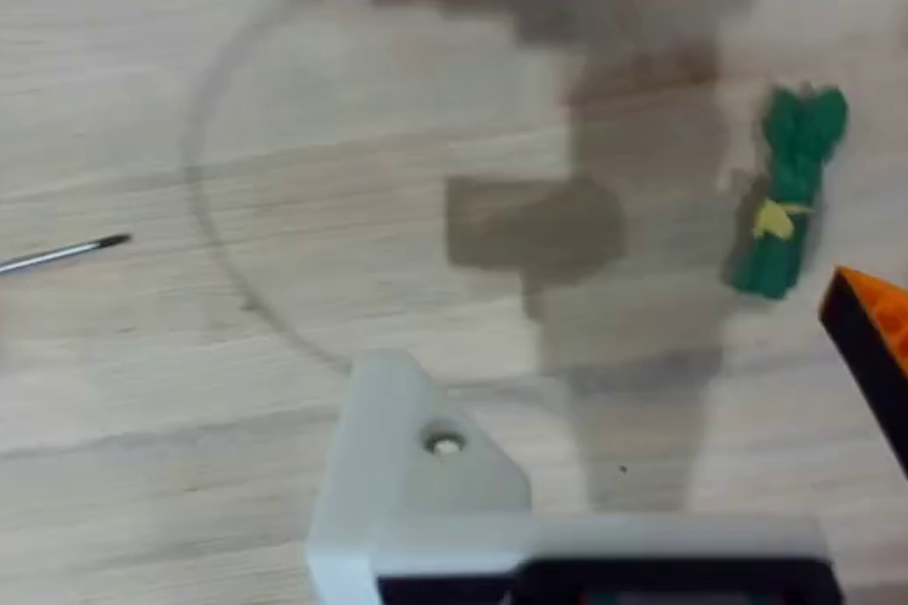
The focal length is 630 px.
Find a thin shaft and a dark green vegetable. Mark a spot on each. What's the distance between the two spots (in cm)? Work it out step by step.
Thin shaft: at (53, 257), depth ≈ 33.2 cm
Dark green vegetable: at (785, 196), depth ≈ 30.8 cm
Gap in the image plane ≈ 37.4 cm
Depth gap = 33.2 − 30.8 = 2.4 cm
Straight-line distance = √(gap in the image plane² + depth gap²) = √(37.4² + 2.4²) = 37.5 cm
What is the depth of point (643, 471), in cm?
35.7
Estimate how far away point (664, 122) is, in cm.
31.3
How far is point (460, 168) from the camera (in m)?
0.32
